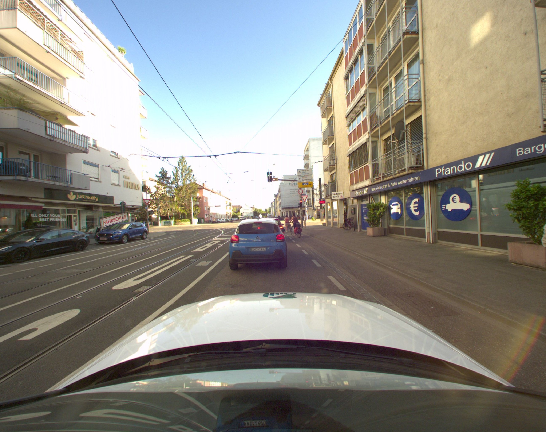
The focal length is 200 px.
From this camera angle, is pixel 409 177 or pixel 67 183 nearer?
pixel 409 177

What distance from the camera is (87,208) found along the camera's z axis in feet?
59.4

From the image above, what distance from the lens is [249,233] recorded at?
18.8 feet

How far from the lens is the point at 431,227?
8.15 meters

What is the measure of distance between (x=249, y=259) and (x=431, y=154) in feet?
26.7

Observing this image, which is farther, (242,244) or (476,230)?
(476,230)

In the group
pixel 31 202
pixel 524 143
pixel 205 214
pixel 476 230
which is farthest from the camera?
pixel 205 214

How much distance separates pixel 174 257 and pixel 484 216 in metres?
10.8

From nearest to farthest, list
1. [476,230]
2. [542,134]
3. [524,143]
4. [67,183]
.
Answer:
[542,134]
[524,143]
[476,230]
[67,183]

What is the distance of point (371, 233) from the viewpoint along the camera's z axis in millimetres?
11405

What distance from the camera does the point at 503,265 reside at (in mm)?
4762

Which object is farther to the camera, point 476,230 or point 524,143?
point 476,230

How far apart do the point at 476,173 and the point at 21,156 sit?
2475 centimetres

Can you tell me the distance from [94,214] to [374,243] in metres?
24.4

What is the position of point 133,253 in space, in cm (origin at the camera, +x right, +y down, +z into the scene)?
(-667, 179, 953)

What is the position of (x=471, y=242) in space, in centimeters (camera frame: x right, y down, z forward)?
(639, 89, 672)

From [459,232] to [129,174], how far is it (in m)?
27.4

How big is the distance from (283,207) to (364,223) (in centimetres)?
6039

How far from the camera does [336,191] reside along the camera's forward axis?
19.0 m

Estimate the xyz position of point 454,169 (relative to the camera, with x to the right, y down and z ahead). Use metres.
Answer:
(5.74, -1.44, 6.61)

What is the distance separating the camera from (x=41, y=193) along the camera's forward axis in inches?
531

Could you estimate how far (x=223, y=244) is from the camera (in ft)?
37.5

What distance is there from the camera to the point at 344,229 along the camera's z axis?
1694 centimetres
